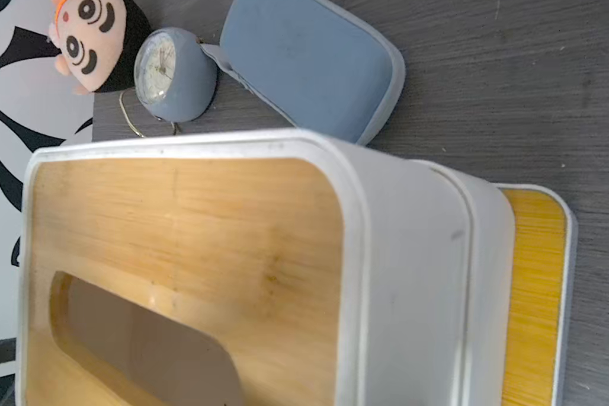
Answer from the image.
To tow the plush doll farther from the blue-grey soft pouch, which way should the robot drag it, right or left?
left

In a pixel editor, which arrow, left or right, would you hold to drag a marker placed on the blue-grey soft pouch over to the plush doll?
left

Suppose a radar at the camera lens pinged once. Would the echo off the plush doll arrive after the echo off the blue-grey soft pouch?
yes

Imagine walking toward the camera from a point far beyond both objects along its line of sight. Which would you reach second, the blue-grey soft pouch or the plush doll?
the blue-grey soft pouch

